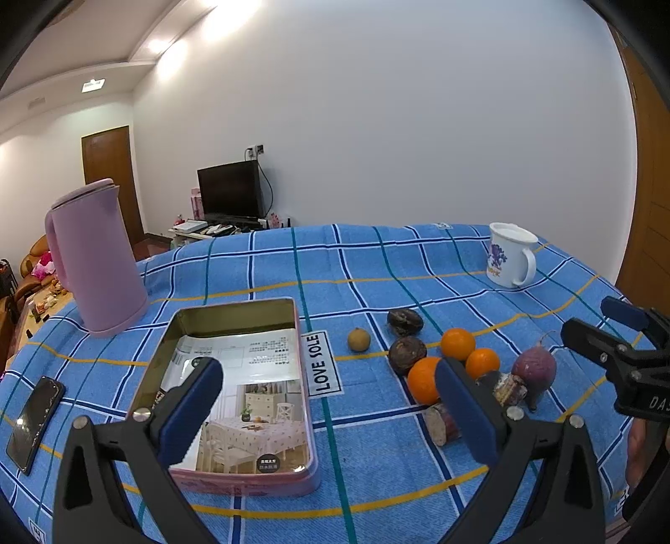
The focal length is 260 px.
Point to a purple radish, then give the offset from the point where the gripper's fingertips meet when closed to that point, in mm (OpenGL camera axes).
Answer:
[534, 368], offset (191, -41, -40)

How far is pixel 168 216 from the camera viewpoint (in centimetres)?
279.6

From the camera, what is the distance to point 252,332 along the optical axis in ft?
0.984

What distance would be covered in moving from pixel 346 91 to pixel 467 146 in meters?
0.746

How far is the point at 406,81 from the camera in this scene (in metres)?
0.980

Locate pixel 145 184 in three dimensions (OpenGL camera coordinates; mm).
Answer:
(-2739, 1533, -2906)

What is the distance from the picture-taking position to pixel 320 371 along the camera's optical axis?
0.813 feet

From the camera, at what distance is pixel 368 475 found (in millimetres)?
148

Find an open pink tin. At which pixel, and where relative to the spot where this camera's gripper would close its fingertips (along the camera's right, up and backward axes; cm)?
[234,393], offset (-9.0, -6.9, -8.9)

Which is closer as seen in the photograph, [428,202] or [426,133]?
[426,133]

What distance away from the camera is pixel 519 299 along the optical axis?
335 millimetres

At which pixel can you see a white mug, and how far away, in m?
(508,261), 0.356 m

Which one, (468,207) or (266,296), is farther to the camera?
(468,207)

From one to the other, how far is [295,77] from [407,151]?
36.11 inches

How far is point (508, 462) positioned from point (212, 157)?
2.511 meters

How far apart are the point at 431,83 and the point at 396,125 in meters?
0.323

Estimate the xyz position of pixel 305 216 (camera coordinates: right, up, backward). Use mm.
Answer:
(-156, 476, -1712)

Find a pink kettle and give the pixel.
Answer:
(96, 264)

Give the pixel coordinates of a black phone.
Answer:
(35, 422)

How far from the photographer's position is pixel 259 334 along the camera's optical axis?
297 mm

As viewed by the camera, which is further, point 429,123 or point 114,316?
point 429,123

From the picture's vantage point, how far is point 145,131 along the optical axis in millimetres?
2435
